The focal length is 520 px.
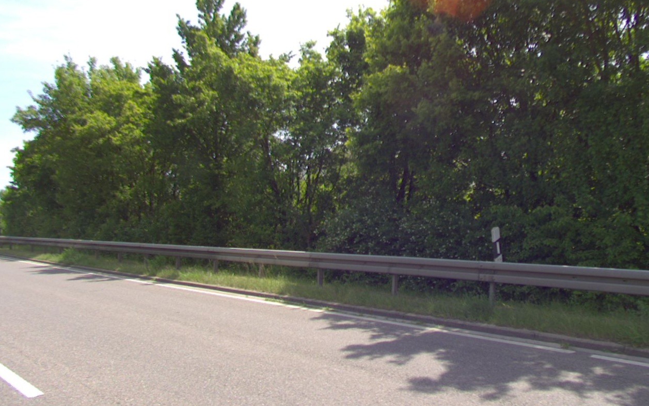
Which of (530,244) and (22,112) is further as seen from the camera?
(22,112)

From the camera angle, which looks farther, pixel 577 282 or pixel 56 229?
pixel 56 229

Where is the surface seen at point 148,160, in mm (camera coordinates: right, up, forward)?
(-8129, 1904, 25061)

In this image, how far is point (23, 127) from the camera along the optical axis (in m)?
27.3

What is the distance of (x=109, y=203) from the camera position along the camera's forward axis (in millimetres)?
26054

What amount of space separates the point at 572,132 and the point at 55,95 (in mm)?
25613

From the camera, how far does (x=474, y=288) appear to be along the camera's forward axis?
10.2m

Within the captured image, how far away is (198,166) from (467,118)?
1285 cm

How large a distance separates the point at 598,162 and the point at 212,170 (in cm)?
1407

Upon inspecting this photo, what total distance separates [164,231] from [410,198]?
1134cm

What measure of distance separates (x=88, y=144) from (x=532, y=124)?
933 inches

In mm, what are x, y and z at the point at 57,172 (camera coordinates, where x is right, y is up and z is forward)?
(-13518, 1516, 27903)

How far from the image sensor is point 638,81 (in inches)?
327

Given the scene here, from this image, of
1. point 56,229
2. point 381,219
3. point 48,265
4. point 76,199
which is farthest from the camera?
point 56,229

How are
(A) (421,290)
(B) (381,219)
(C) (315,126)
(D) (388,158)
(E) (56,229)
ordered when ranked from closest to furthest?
(A) (421,290), (D) (388,158), (B) (381,219), (C) (315,126), (E) (56,229)

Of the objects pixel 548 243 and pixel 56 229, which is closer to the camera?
pixel 548 243

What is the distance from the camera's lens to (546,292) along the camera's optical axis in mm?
9282

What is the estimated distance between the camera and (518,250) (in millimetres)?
9790

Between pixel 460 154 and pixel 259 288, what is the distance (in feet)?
16.6

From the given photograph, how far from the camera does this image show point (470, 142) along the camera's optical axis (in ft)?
40.4

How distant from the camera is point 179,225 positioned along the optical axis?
20.8 metres

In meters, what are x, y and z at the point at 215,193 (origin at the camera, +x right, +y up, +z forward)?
(-3.95, 0.32, 19.50)

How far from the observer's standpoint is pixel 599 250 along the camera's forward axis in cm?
872
